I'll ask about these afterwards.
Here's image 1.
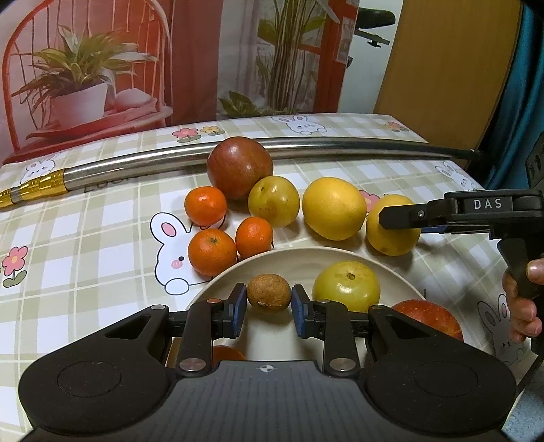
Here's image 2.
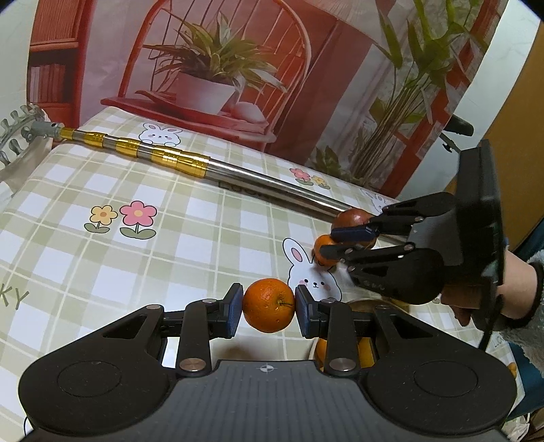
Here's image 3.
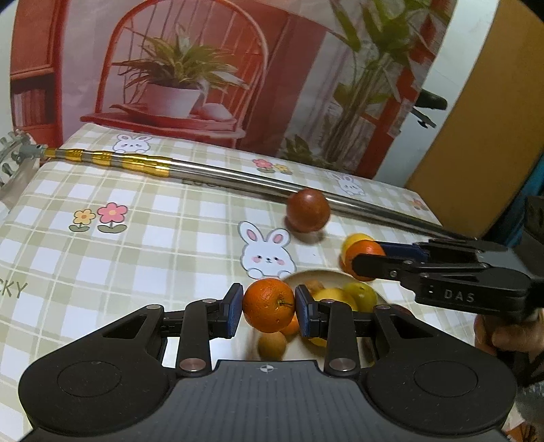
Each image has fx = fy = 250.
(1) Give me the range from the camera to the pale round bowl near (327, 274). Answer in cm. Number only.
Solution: 28.8
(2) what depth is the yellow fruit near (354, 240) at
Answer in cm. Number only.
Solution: 32.6
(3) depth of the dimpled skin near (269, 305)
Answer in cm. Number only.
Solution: 14.0
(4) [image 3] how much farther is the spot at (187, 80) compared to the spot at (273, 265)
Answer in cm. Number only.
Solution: 20.8
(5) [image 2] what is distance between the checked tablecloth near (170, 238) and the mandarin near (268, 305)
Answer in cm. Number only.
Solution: 14.6
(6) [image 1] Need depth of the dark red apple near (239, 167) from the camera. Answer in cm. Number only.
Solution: 22.1
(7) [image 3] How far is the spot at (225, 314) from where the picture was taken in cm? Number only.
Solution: 10.6
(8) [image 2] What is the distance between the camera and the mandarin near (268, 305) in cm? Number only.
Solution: 14.0
